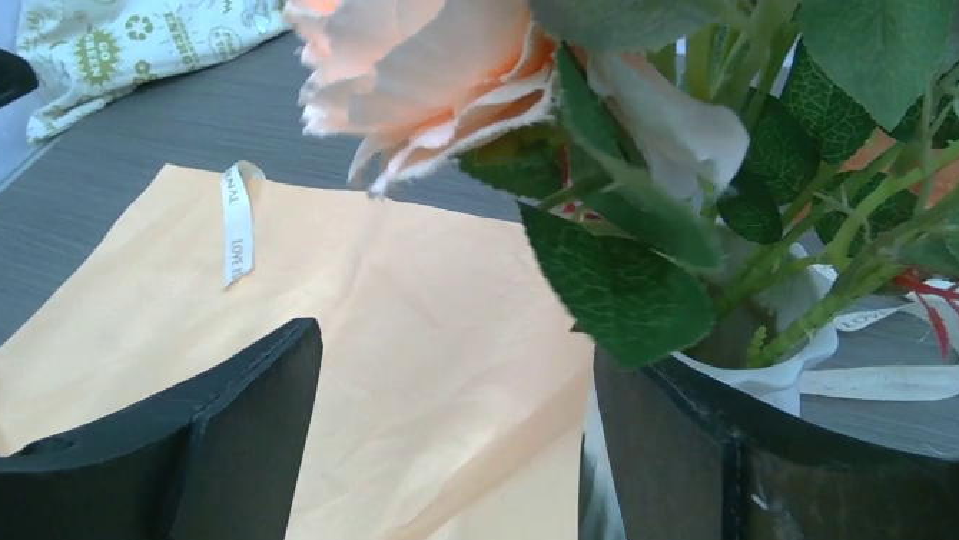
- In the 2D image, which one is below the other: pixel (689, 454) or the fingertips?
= Pixel (689, 454).
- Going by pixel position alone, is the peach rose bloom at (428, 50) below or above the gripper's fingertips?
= Above.
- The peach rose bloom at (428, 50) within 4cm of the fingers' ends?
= No.
